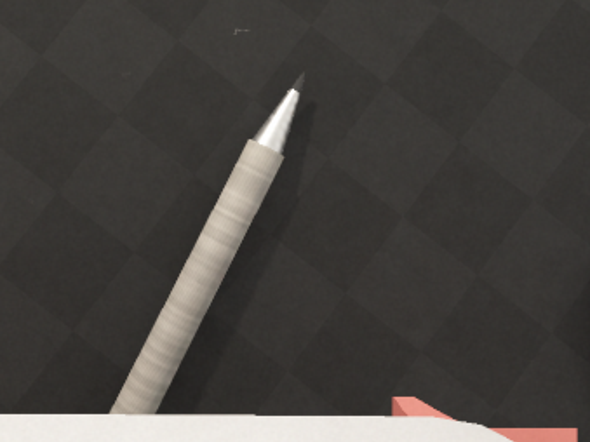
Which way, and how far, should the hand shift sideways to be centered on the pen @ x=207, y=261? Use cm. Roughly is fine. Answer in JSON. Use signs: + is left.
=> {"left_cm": -1}
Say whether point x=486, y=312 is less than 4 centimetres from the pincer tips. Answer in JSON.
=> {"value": false}
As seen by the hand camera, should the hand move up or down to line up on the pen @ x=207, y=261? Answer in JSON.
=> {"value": "up"}
